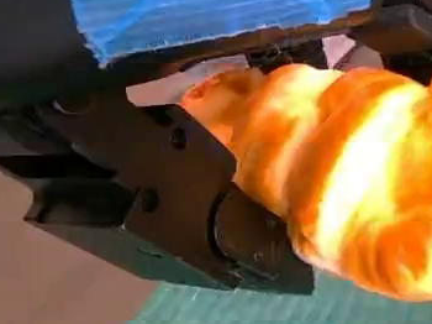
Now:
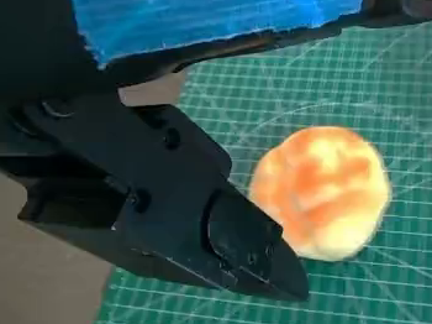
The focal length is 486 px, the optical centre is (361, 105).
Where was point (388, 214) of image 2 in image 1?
out of view
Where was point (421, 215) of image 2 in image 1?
out of view
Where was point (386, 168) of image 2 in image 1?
out of view
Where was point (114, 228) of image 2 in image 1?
on the gripper
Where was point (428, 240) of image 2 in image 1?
out of view
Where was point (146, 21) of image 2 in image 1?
on the gripper
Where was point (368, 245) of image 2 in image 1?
out of view
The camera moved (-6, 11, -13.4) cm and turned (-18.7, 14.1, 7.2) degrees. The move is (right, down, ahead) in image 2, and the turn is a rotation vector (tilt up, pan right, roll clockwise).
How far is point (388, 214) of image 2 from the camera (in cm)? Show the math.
Match in image 1: out of view, so can't triangulate
Depth by eye ≈ 28.9 cm
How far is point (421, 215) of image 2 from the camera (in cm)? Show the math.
Match in image 1: out of view, so can't triangulate
Depth by eye ≈ 28.6 cm
